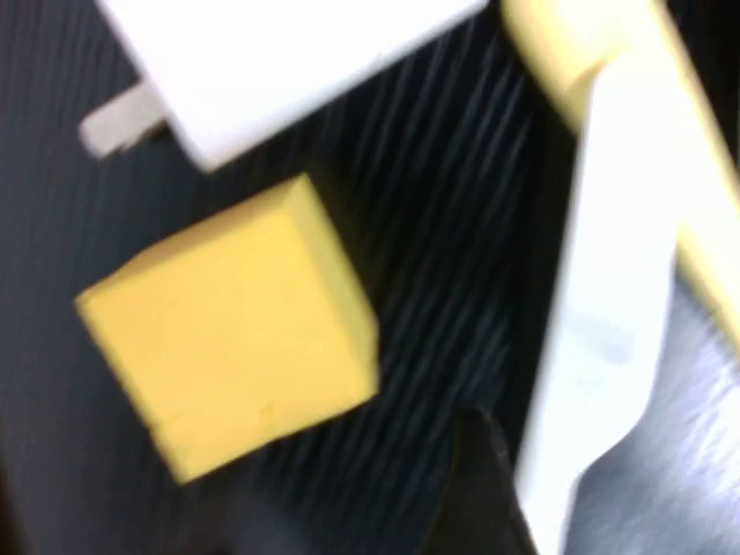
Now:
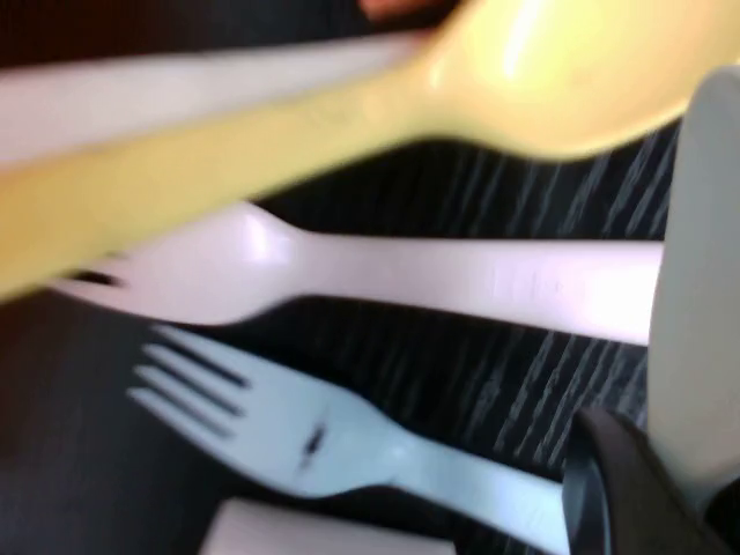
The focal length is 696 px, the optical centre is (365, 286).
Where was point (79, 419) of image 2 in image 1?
out of view
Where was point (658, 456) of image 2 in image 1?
on the gripper
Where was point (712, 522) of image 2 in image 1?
on the gripper
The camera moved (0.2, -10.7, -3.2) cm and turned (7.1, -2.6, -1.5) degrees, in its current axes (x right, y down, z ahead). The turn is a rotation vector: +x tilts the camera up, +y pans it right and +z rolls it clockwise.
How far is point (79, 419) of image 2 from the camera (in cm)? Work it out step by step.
Same point in image 1: out of view, so can't triangulate
Depth ≈ 16.9 cm
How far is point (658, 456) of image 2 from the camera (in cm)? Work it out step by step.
Same point in image 1: it moves with the camera, so can't triangulate
Depth ≈ 9.3 cm
